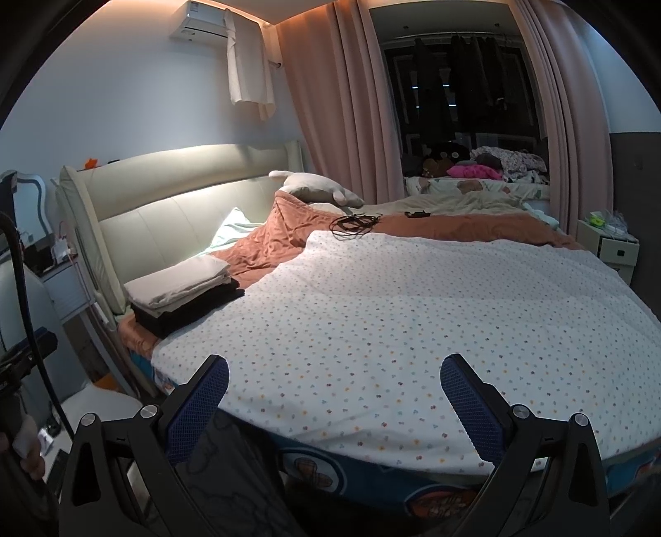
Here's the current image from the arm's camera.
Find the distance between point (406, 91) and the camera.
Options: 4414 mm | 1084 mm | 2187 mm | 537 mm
2187 mm
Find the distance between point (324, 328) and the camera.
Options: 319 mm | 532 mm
532 mm
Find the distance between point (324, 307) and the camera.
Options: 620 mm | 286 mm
620 mm
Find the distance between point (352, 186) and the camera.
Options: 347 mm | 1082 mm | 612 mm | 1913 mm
1913 mm
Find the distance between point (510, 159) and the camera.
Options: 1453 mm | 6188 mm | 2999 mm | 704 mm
1453 mm
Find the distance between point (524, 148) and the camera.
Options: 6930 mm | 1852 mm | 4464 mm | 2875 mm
1852 mm
